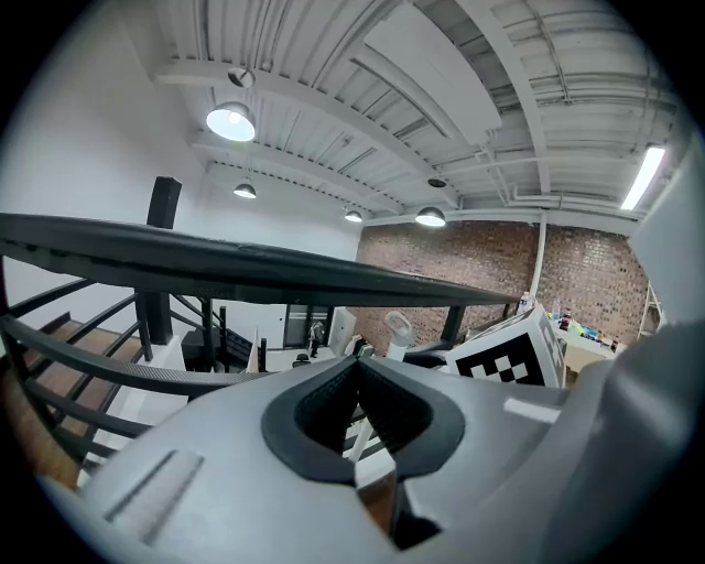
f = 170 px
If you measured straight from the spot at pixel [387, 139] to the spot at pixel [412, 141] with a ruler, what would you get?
Approx. 1.4 feet
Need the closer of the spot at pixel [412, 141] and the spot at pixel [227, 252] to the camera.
The spot at pixel [227, 252]
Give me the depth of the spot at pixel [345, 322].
Approx. 18.9 feet
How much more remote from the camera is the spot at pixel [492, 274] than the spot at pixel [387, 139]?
Approx. 2.2 feet
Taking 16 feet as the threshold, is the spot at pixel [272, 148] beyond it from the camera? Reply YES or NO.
NO
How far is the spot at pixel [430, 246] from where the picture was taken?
Approx. 12.8 feet
